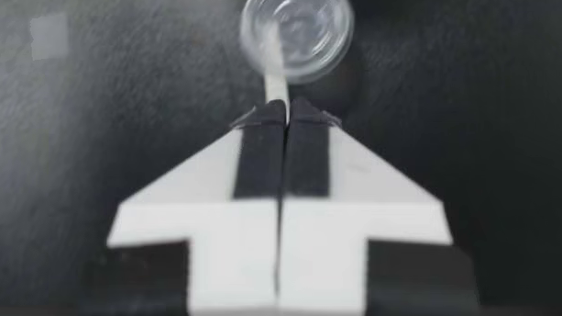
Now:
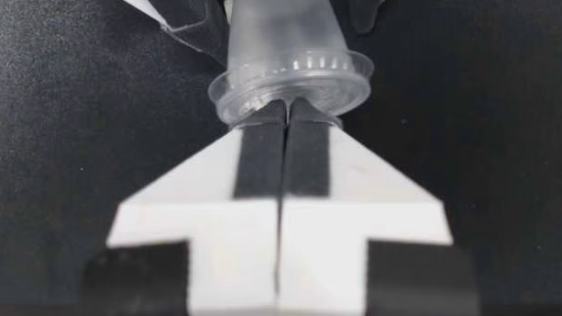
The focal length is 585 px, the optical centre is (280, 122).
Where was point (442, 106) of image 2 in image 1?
[409, 106]
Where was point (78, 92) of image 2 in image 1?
[147, 88]
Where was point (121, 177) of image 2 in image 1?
[173, 151]
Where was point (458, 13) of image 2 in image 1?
[420, 43]
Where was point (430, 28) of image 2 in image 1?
[401, 52]
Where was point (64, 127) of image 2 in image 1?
[134, 112]
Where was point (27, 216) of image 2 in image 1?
[97, 178]
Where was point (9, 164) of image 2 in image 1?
[89, 139]
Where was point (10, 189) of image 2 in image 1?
[87, 157]
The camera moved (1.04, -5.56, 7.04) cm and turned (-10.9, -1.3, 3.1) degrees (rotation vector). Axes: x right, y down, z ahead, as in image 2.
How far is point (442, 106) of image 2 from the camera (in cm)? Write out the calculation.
Same point in image 1: (409, 106)
Lens distortion: small
Corrected for the turn = (409, 106) rotated by (10.9, 1.3, -3.1) degrees = (422, -15)
Shift in y = -15 − 106 = -121 px
Pixels from centre = -15 − 122 = -137 px
Depth = (focal length × move down − pixels from centre × move ahead) / shift = (585 × (-5.56) − (-137) × 7.04) / (-121) = (-3252.6 − (-964.48)) / (-121) = -2288.12 / (-121) = 18.9 cm
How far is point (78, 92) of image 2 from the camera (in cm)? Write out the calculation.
Same point in image 1: (147, 88)
Lens distortion: small
Corrected for the turn = (147, 88) rotated by (10.9, 1.3, -3.1) degrees = (153, -19)
Shift in y = -19 − 92 = -111 px
Pixels from centre = -19 − 122 = -141 px
Depth = (focal length × move down − pixels from centre × move ahead) / shift = (585 × (-5.56) − (-141) × 7.04) / (-111) = (-3252.6 − (-992.64)) / (-111) = -2259.96 / (-111) = 20.4 cm
